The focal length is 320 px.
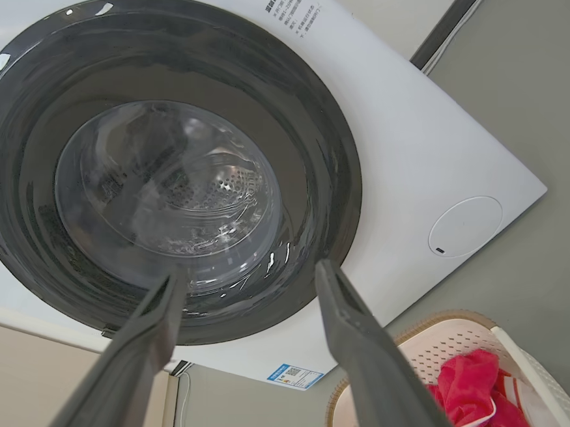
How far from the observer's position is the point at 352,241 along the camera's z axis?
440 mm

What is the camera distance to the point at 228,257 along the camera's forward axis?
1.601 feet

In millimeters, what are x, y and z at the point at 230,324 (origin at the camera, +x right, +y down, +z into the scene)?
(-86, 178, 504)

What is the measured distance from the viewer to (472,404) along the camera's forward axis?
0.328 meters

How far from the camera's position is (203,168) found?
1.421ft

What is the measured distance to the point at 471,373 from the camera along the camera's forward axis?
34.1 centimetres

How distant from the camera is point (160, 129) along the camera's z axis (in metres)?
0.387

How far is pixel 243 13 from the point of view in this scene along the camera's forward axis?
27.3cm

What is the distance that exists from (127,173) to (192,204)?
0.100 meters

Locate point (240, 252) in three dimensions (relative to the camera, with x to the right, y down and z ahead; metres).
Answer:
(-0.068, 0.059, 0.481)

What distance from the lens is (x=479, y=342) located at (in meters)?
0.356

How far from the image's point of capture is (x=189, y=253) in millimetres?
493

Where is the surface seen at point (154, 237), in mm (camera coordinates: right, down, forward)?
(-198, 37, 469)
